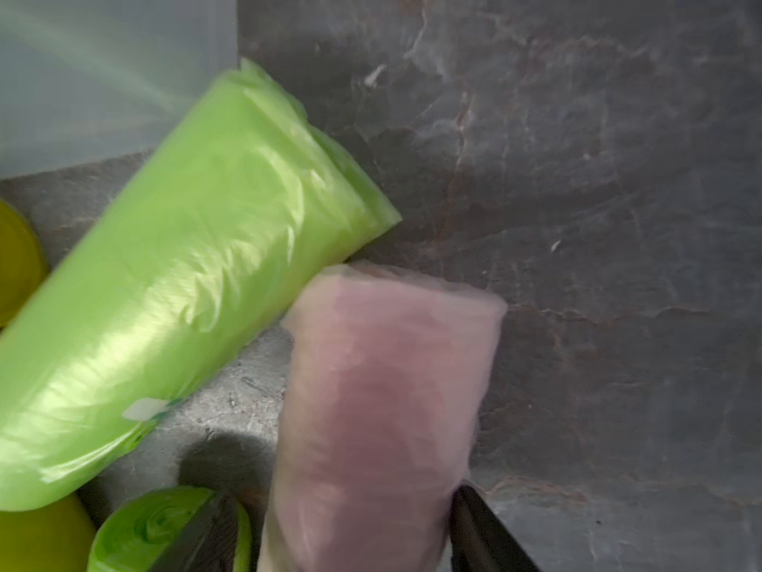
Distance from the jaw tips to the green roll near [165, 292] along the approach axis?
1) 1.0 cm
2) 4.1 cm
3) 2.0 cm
3)

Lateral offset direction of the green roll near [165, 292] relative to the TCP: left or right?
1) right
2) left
2)

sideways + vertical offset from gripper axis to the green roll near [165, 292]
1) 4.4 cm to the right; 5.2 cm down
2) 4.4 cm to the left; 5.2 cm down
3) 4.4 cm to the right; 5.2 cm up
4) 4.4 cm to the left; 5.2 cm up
4)

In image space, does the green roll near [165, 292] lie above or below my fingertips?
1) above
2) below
1)

